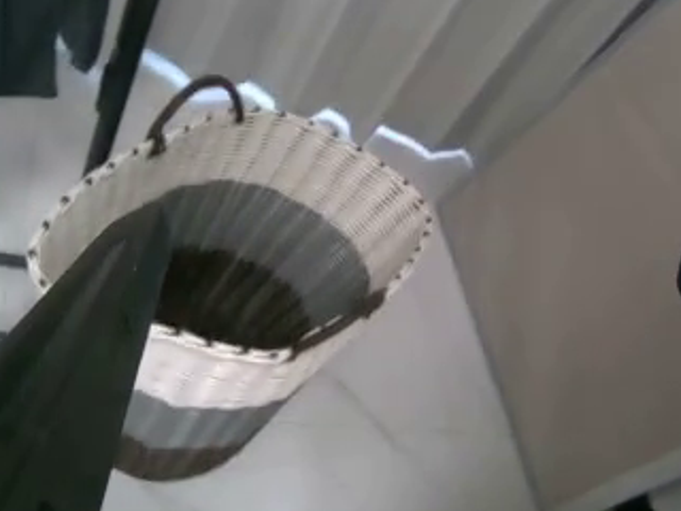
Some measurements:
Is the spot at (377, 320) out past 260 cm from the camera? (Y/N)
N
Checking: how far is the spot at (575, 20) from my camera right now? Give it in cm. Leave out the unit.
158
Compared with the spot at (560, 360), is the spot at (290, 254) farther from the camera? (Y/N)
N
